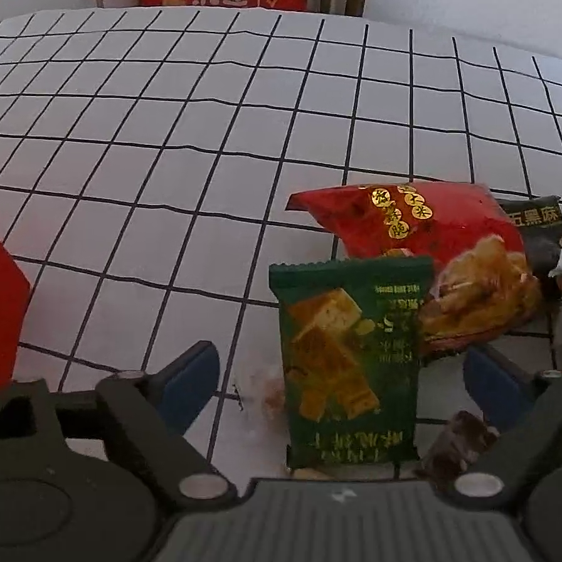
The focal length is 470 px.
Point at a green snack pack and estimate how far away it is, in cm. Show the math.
Location: (350, 358)
Edge pixels: (282, 366), (419, 360)
Span in pixels = sqrt((419 - 282)^2 + (366 - 360)^2) = 137 px
Actual span ≈ 4.6 cm
Depth = focal length * actual span / span in pixels = 470 * 4.6 / 137 = 15.8 cm
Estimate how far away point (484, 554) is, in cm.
4.6
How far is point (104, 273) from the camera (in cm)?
21.5
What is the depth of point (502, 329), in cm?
19.6
